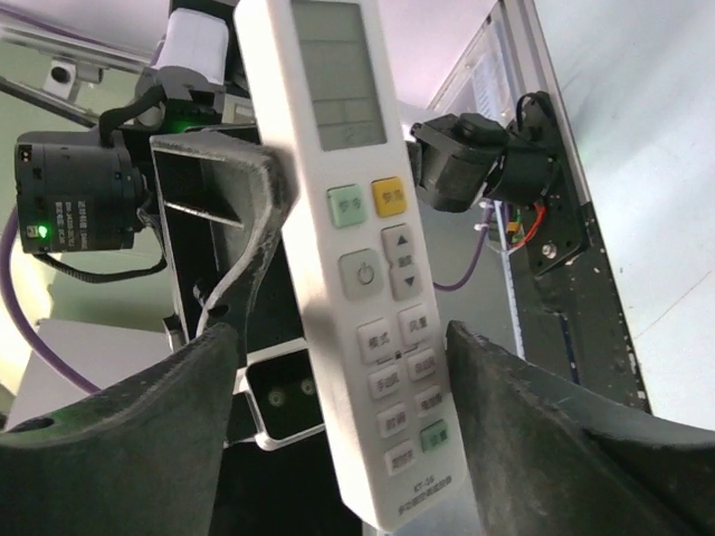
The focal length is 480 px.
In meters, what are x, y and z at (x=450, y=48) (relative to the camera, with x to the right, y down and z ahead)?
(0.140, -0.330, 0.725)

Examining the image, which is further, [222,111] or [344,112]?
[222,111]

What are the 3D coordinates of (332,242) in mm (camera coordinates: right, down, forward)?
(-6, -6, 119)

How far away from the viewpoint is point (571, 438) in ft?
0.219

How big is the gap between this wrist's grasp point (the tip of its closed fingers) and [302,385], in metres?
0.107

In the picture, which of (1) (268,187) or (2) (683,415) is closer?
(1) (268,187)

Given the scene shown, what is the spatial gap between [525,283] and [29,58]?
772mm

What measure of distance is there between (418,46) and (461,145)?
1.233ft

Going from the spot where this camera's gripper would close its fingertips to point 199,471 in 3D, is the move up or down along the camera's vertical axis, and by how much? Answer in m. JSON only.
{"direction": "down", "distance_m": 0.027}

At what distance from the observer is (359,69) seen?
0.125 m

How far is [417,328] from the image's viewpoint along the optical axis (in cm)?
12.9

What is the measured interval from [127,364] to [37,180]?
1.846 m

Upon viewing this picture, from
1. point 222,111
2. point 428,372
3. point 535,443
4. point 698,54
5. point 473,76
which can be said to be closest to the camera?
point 535,443

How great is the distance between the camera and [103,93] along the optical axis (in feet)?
2.451

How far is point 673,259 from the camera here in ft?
1.175

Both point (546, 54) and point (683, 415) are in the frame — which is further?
point (546, 54)

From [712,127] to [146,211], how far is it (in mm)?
383

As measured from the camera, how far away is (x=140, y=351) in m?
1.907

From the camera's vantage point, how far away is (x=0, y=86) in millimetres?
581

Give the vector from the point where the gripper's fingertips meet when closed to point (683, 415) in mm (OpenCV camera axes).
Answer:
(228, 84, 182)

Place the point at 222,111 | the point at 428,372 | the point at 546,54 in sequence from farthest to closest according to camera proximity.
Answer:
the point at 546,54 > the point at 222,111 > the point at 428,372

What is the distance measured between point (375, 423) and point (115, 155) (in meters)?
0.204

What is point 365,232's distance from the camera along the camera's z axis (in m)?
0.123

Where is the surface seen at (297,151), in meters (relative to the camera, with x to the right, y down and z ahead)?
(-0.015, -0.028, 0.116)

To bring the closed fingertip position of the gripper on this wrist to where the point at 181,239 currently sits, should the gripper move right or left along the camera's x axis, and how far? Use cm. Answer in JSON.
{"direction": "left", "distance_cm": 6.4}

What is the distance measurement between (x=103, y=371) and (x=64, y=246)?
1.826m

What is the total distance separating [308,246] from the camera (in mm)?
121
